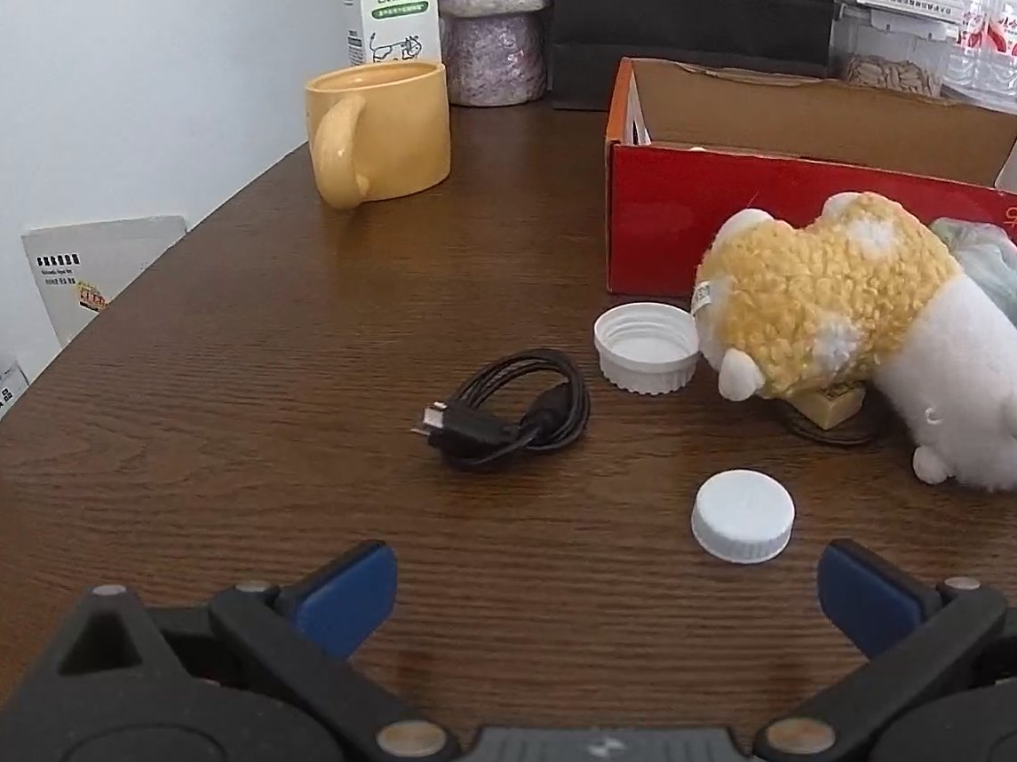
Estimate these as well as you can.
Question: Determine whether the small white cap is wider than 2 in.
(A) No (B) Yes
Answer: (A)

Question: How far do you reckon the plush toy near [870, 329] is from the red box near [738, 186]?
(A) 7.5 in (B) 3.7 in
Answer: (B)

